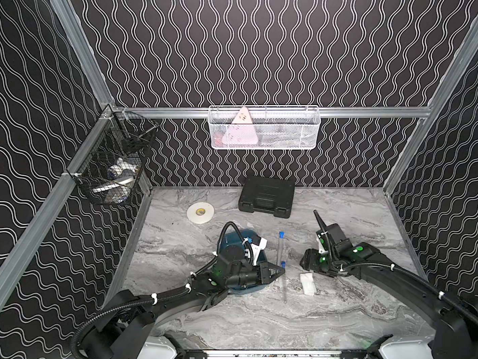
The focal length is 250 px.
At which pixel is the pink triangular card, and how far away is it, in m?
(242, 131), 0.880 m
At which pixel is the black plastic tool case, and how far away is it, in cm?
(275, 196), 113.1 cm
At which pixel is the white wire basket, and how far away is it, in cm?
(231, 127), 92.4 cm
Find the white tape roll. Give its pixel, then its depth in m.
(200, 212), 1.135 m
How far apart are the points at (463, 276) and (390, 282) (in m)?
0.473
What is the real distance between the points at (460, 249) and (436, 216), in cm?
15.1
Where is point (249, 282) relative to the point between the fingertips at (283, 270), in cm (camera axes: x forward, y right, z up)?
-6.9, -10.6, -1.7
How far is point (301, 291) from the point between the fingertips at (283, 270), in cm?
17.4
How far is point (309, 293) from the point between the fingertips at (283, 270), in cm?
19.1
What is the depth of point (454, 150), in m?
0.846
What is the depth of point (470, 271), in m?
0.772
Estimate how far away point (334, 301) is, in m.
0.889
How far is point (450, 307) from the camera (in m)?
0.444
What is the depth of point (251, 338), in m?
0.817
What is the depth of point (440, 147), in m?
0.915
